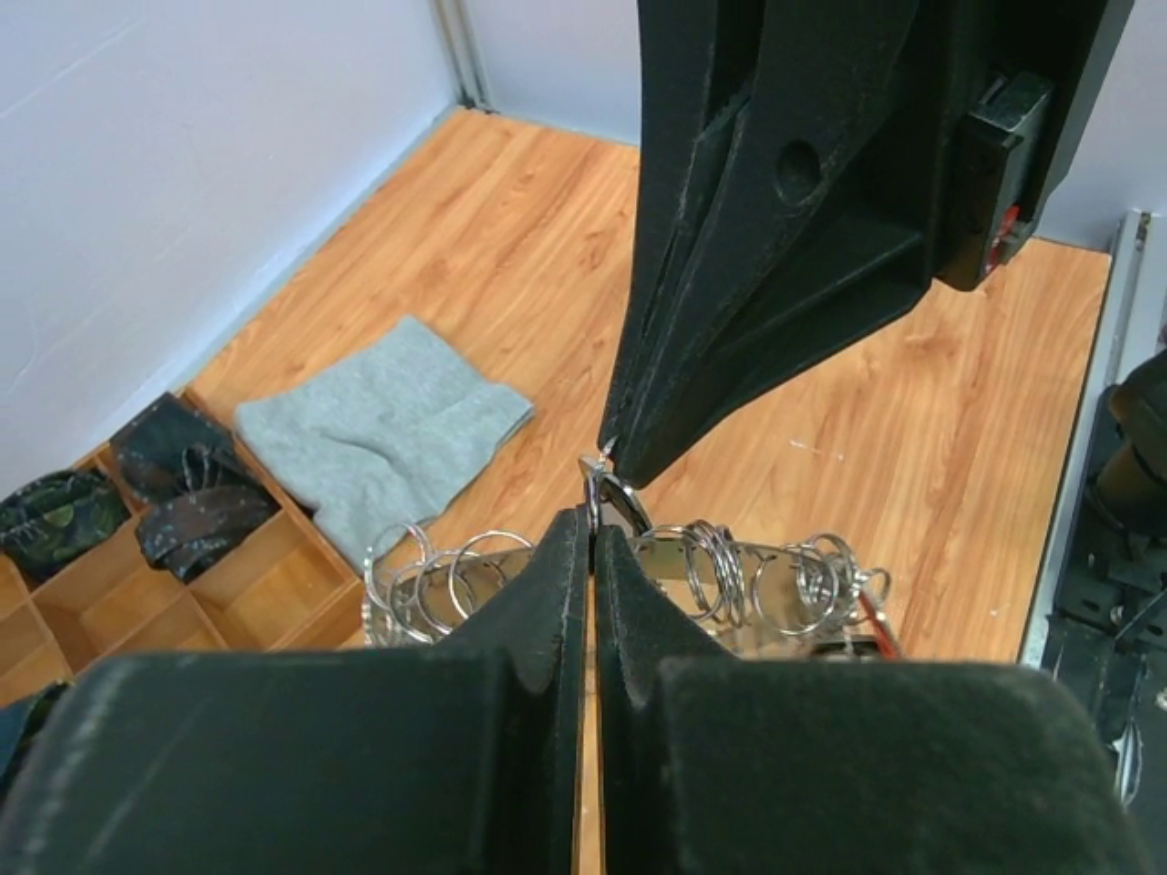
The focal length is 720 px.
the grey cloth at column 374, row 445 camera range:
56 centimetres.
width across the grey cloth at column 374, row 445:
18 centimetres.
